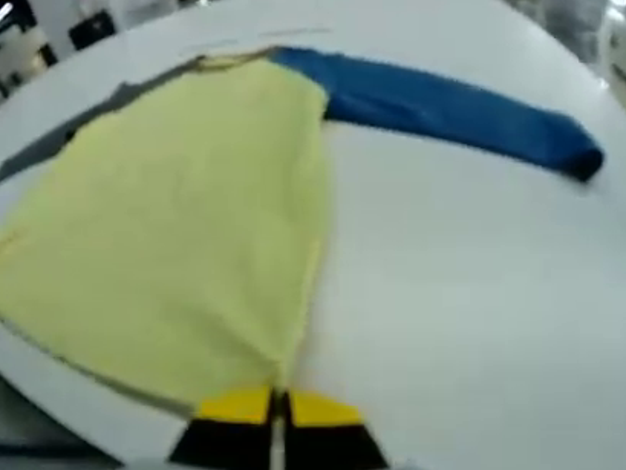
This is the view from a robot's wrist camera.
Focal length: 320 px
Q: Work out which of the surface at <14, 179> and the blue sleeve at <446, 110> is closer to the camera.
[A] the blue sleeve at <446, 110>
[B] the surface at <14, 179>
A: [A] the blue sleeve at <446, 110>
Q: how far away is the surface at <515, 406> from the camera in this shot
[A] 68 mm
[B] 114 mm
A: [B] 114 mm
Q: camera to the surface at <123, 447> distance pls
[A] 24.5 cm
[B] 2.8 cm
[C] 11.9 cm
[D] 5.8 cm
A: [C] 11.9 cm
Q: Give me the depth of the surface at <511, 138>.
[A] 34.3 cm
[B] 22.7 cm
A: [B] 22.7 cm
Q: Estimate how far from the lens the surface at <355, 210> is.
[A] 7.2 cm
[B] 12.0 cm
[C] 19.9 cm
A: [C] 19.9 cm
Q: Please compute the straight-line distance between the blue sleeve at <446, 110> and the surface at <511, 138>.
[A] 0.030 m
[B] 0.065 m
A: [B] 0.065 m
